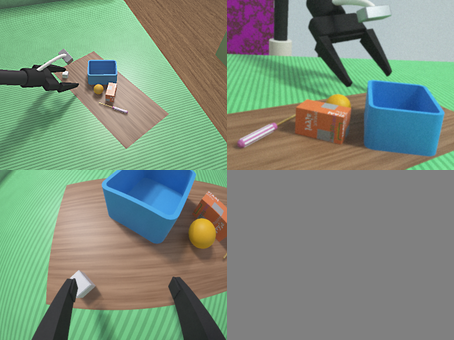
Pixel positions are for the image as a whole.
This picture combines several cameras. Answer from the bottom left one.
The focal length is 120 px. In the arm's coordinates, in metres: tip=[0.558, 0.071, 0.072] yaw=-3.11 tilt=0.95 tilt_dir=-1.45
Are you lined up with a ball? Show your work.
Ball: at (202, 233)
Spot straight below the gripper: (125, 286)
Offset right in the image: about 0.107 m
Offset up in the image: about 0.056 m
Image right, in the arm's axes = (cos(yaw), sin(yaw)) = (cos(-3.11), sin(-3.11)) = (-1.000, -0.032)
Image up, in the arm's axes = (-sin(yaw), cos(yaw)) = (0.032, -1.000)
Move = offset right * image right + offset up * image up = 0.107 * (-1.000, -0.032) + 0.056 * (0.032, -1.000) = (-0.105, -0.059) m
Target = tip + move = (0.558, 0.071) + (-0.105, -0.059) = (0.453, 0.012) m
Distance to move = sqrt((-0.105)^2 + (-0.059)^2) = 0.120 m
Lined up (within 0.02 m)? 0.120 >= 0.02, so no
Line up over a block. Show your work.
Block: at (82, 284)
Spot straight below the gripper: (125, 286)
Offset right in the image: about -0.051 m
Offset up in the image: about 0.002 m
Image right, in the arm's axes = (cos(yaw), sin(yaw)) = (cos(-3.11), sin(-3.11)) = (-1.000, -0.032)
Image up, in the arm's axes = (-sin(yaw), cos(yaw)) = (0.032, -1.000)
Move = offset right * image right + offset up * image up = -0.051 * (-1.000, -0.032) + 0.002 * (0.032, -1.000) = (0.051, 0.000) m
Target = tip + move = (0.558, 0.071) + (0.051, 0.000) = (0.609, 0.071) m
Distance to move = sqrt(0.051^2 + 0.000^2) = 0.051 m
Lined up before the move (within 0.02 m)? 0.051 >= 0.02, so no
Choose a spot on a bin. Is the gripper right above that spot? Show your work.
Bin: at (151, 188)
Spot straight below the gripper: (125, 286)
Offset right in the image: about 0.061 m
Offset up in the image: about 0.176 m
Image right, in the arm's axes = (cos(yaw), sin(yaw)) = (cos(-3.11), sin(-3.11)) = (-1.000, -0.032)
Image up, in the arm's axes = (-sin(yaw), cos(yaw)) = (0.032, -1.000)
Move = offset right * image right + offset up * image up = 0.061 * (-1.000, -0.032) + 0.176 * (0.032, -1.000) = (-0.055, -0.178) m
Target = tip + move = (0.558, 0.071) + (-0.055, -0.178) = (0.503, -0.107) m
Distance to move = sqrt((-0.055)^2 + (-0.178)^2) = 0.186 m
Lined up (within 0.02 m)? 0.186 >= 0.02, so no
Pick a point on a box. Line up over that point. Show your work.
Box: at (216, 215)
Spot straight below the gripper: (125, 286)
Offset right in the image: about 0.154 m
Offset up in the image: about 0.089 m
Image right, in the arm's axes = (cos(yaw), sin(yaw)) = (cos(-3.11), sin(-3.11)) = (-1.000, -0.032)
Image up, in the arm's axes = (-sin(yaw), cos(yaw)) = (0.032, -1.000)
Move = offset right * image right + offset up * image up = 0.154 * (-1.000, -0.032) + 0.089 * (0.032, -1.000) = (-0.151, -0.094) m
Target = tip + move = (0.558, 0.071) + (-0.151, -0.094) = (0.407, -0.023) m
Distance to move = sqrt((-0.151)^2 + (-0.094)^2) = 0.178 m
Lined up before the move (within 0.02 m)? 0.178 >= 0.02, so no
